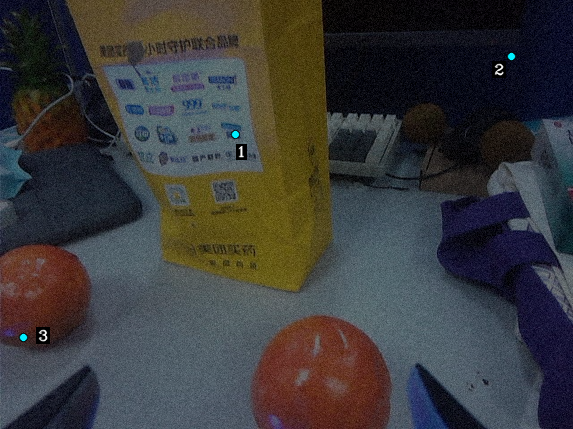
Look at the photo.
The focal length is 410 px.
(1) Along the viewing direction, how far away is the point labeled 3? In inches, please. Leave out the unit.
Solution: 11.6
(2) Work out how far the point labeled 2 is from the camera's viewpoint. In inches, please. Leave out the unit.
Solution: 21.5
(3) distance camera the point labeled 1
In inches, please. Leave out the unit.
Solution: 11.9
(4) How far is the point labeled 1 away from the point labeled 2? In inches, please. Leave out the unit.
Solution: 17.3
